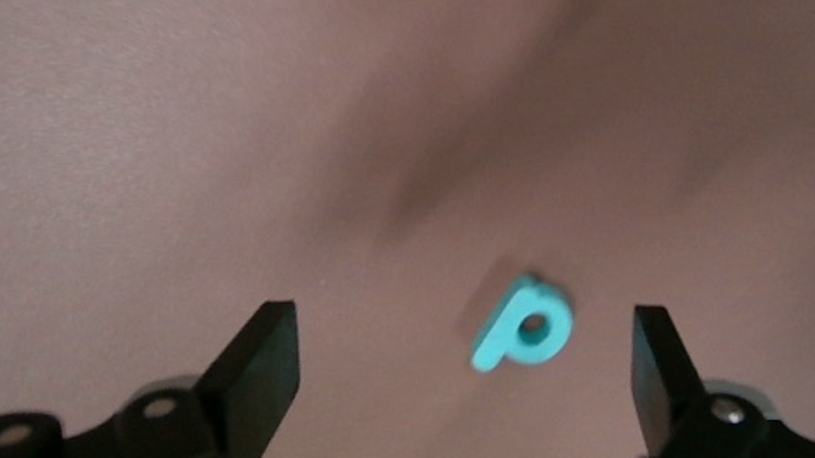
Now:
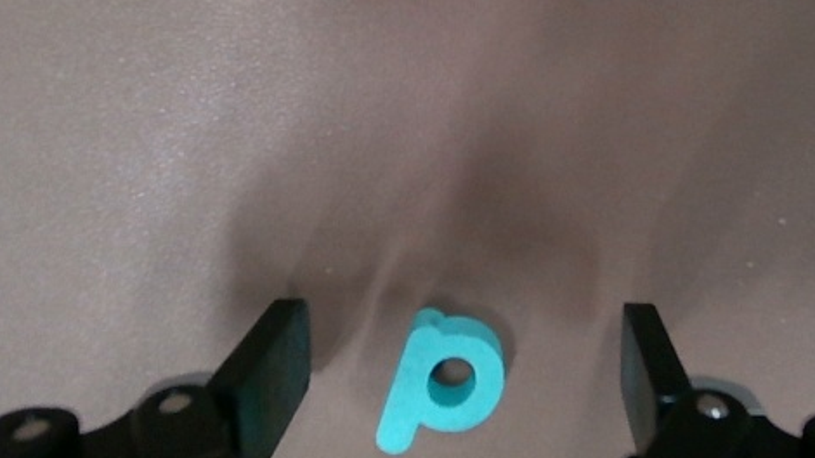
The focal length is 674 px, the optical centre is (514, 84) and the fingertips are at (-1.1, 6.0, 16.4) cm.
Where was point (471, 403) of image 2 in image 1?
[543, 345]
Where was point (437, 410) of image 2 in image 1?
[518, 346]
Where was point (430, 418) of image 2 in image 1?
[513, 351]
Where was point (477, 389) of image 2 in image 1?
[550, 336]
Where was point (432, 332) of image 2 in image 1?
[529, 293]
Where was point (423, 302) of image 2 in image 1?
[524, 271]
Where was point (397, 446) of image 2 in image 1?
[487, 367]
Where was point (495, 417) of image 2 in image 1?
[560, 356]
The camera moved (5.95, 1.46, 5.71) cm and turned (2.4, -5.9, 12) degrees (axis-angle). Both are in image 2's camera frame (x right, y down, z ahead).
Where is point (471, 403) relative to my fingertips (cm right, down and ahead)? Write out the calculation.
In image 1: (543, 345)
Lens distortion: small
Corrected for the turn = (543, 345) rotated by (-2.4, 5.9, -12) degrees = (672, 362)
Shift in x = 672 - 471 = 201 px
Pixels from centre = 672 - 514 = 158 px
Depth = (focal length × move right - pixels from centre × move ahead) / shift = (674 × 5.95 - 158 × 5.71) / 201 = (4010.3 - 902.18) / 201 = 3108.12 / 201 = 15.5 cm
Right of the camera = (x - centre x) × depth / focal length = (471 - 514) × 15.5 / 674 = -1.0 cm
Down from the camera = (y - centre y) × depth / focal length = (403 - 84) × 15.5 / 674 = 7.3 cm
Offset = (right, down, depth) - fingertips = (-1.0, 7.3, 15.5) - (-1.1, 6.0, 16.4) = (0.1, 1.3, -0.9) cm
Would the fingertips close on that exact spot? maybe
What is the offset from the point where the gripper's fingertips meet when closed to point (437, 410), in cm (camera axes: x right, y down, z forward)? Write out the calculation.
In image 1: (518, 346)
Lens distortion: small
Corrected for the turn = (518, 346) rotated by (-2.4, 5.9, -12) degrees = (647, 368)
Shift in x = 647 - 437 = 210 px
Pixels from centre = 647 - 514 = 133 px
Depth = (focal length × move right - pixels from centre × move ahead) / shift = (674 × 5.95 - 133 × 5.71) / 210 = (4010.3 - 759.43) / 210 = 3250.87 / 210 = 15.5 cm
Right of the camera = (x - centre x) × depth / focal length = (437 - 514) × 15.5 / 674 = -1.8 cm
Down from the camera = (y - centre y) × depth / focal length = (410 - 84) × 15.5 / 674 = 7.5 cm
Offset = (right, down, depth) - fingertips = (-1.8, 7.5, 15.5) - (-1.1, 6.0, 16.4) = (-0.7, 1.5, -0.9) cm
Would the fingertips close on that exact spot? maybe
